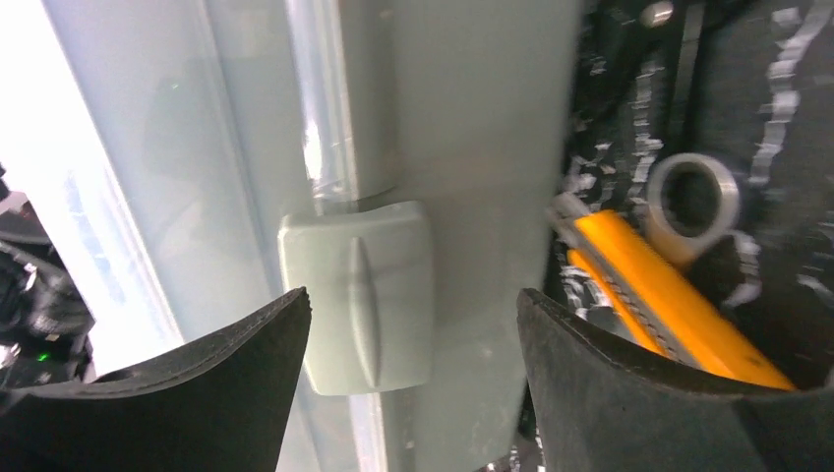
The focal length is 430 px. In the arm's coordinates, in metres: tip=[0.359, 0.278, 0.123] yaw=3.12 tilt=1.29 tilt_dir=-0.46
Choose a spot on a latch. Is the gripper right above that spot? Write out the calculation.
Latch: pixel (359, 295)
Going straight down, the gripper lands at: (592, 255)
Gap right in the picture ~ -0.019 m
Gap up in the picture ~ -0.011 m
Picture right, in the arm's axes = (cos(yaw), sin(yaw)) = (cos(3.12), sin(3.12)) = (-1.000, 0.022)
Picture up, in the arm's axes = (-sin(yaw), cos(yaw)) = (-0.022, -1.000)
Move = gap right * picture right + gap up * picture up = -0.019 * (-1.000, 0.022) + (-0.011) * (-0.022, -1.000) = (0.019, 0.011) m
Target = tip + move = (0.359, 0.278) + (0.019, 0.011) = (0.378, 0.289) m
Length of the move = sqrt(0.019**2 + 0.011**2) = 0.022 m
Lined up (within 0.02 m)? 0.022 >= 0.02, so no
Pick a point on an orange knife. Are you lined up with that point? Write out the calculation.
Orange knife: pixel (670, 305)
Going straight down, the gripper lands at: (592, 255)
Gap right in the picture ~ 0.034 m
Gap up in the picture ~ -0.003 m
Picture right, in the arm's axes = (cos(yaw), sin(yaw)) = (cos(3.12), sin(3.12)) = (-1.000, 0.022)
Picture up, in the arm's axes = (-sin(yaw), cos(yaw)) = (-0.022, -1.000)
Move = gap right * picture right + gap up * picture up = 0.034 * (-1.000, 0.022) + (-0.003) * (-0.022, -1.000) = (-0.034, 0.004) m
Target = tip + move = (0.359, 0.278) + (-0.034, 0.004) = (0.325, 0.282) m
Length of the move = sqrt((-0.034)**2 + 0.004**2) = 0.034 m
Lined up (within 0.02 m)? 0.034 >= 0.02, so no
